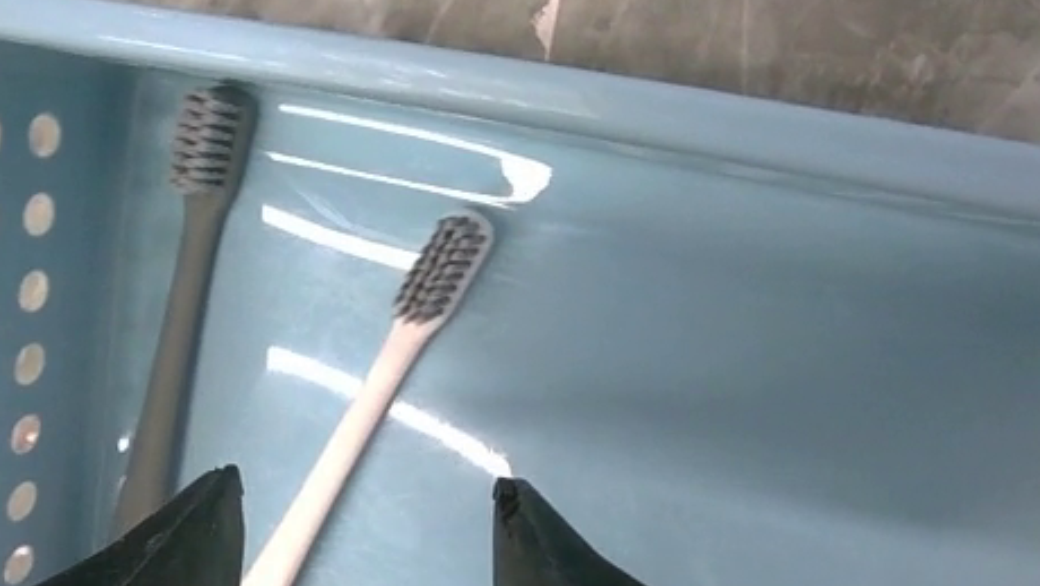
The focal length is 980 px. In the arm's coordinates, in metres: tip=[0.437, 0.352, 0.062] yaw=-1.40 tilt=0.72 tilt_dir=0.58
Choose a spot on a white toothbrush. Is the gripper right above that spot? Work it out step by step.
White toothbrush: at (451, 256)
Where the gripper would land: (445, 422)
Error right in the picture ~ 0.001 m
Error up in the picture ~ 0.032 m
Picture right, in the arm's axes = (cos(yaw), sin(yaw)) = (cos(-1.40), sin(-1.40)) = (0.170, -0.985)
Picture up, in the arm's axes = (-sin(yaw), cos(yaw)) = (0.985, 0.170)
Move = error right * picture right + error up * picture up = 0.001 * (0.170, -0.985) + 0.032 * (0.985, 0.170) = (0.032, 0.004) m
Target = tip + move = (0.437, 0.352) + (0.032, 0.004) = (0.469, 0.356) m
Length of the move = sqrt(0.032**2 + 0.004**2) = 0.032 m
Lined up (within 0.02 m)? 0.032 >= 0.02, so no
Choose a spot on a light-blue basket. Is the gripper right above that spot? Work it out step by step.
Light-blue basket: at (905, 374)
Where the gripper would land: (445, 422)
Error right in the picture ~ 0.080 m
Error up in the picture ~ 0.015 m
Picture right, in the arm's axes = (cos(yaw), sin(yaw)) = (cos(-1.40), sin(-1.40)) = (0.170, -0.985)
Picture up, in the arm's axes = (-sin(yaw), cos(yaw)) = (0.985, 0.170)
Move = error right * picture right + error up * picture up = 0.080 * (0.170, -0.985) + 0.015 * (0.985, 0.170) = (0.028, -0.076) m
Target = tip + move = (0.437, 0.352) + (0.028, -0.076) = (0.465, 0.276) m
Length of the move = sqrt(0.028**2 + (-0.076)**2) = 0.081 m
Lined up (within 0.02 m)? 0.081 >= 0.02, so no
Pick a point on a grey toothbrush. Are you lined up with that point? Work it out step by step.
Grey toothbrush: at (218, 109)
Where the gripper would land: (445, 422)
Error right in the picture ~ -0.041 m
Error up in the picture ~ 0.059 m
Picture right, in the arm's axes = (cos(yaw), sin(yaw)) = (cos(-1.40), sin(-1.40)) = (0.170, -0.985)
Picture up, in the arm's axes = (-sin(yaw), cos(yaw)) = (0.985, 0.170)
Move = error right * picture right + error up * picture up = -0.041 * (0.170, -0.985) + 0.059 * (0.985, 0.170) = (0.051, 0.050) m
Target = tip + move = (0.437, 0.352) + (0.051, 0.050) = (0.488, 0.402) m
Length of the move = sqrt(0.051**2 + 0.050**2) = 0.071 m
Lined up (within 0.02 m)? 0.071 >= 0.02, so no
